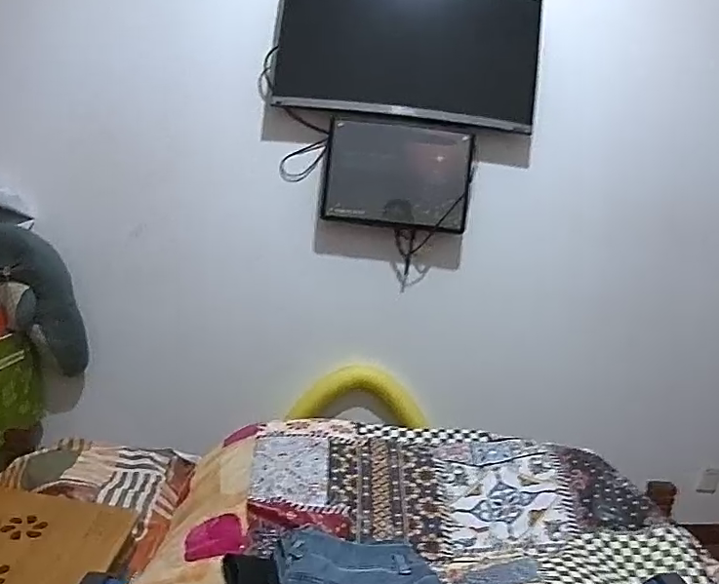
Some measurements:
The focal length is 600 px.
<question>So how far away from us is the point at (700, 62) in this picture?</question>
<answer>1.7 m</answer>
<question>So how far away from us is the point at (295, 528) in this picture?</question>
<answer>0.7 m</answer>
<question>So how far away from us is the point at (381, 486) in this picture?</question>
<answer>0.9 m</answer>
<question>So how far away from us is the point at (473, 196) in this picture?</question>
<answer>1.7 m</answer>
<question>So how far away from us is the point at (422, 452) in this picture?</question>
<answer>1.0 m</answer>
